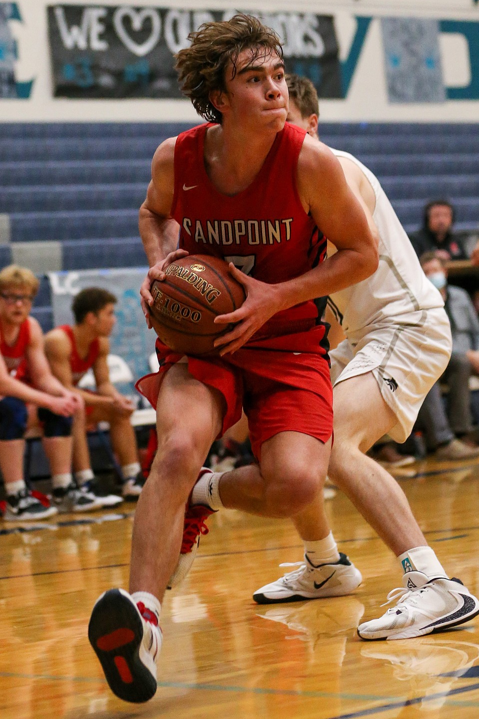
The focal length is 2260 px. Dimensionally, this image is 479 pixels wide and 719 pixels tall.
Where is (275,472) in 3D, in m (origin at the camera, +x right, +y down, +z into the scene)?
(0.09, 0.29, 5.81)

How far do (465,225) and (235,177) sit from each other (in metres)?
17.3

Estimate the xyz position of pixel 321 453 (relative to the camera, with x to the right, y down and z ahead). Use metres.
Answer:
(0.21, 0.24, 5.89)

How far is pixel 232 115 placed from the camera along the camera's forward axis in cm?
590

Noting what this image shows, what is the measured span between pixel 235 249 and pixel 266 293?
1.20ft

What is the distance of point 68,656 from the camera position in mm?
6242

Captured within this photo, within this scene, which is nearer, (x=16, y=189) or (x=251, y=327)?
(x=251, y=327)

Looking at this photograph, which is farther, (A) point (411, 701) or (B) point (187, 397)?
(B) point (187, 397)

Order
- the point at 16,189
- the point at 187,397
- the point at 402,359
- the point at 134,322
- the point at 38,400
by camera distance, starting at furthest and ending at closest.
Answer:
1. the point at 16,189
2. the point at 134,322
3. the point at 38,400
4. the point at 402,359
5. the point at 187,397

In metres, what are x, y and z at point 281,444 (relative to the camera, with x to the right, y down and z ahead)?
(0.11, 0.22, 5.86)

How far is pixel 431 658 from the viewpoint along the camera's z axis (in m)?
5.45

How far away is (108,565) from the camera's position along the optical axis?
9242 mm

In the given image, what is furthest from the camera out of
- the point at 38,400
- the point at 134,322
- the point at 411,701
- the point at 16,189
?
the point at 16,189

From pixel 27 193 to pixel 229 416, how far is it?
14325mm

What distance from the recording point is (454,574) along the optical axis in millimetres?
7584

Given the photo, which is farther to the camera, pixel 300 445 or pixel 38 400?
pixel 38 400

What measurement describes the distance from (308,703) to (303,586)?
2.51 metres

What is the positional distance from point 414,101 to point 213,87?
20602 millimetres

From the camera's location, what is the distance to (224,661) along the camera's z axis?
19.1 ft

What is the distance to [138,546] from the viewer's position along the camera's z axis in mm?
5195

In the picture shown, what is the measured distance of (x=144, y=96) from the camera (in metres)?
22.9

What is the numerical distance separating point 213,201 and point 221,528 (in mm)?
5636

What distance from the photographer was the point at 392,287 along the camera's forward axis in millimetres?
7118
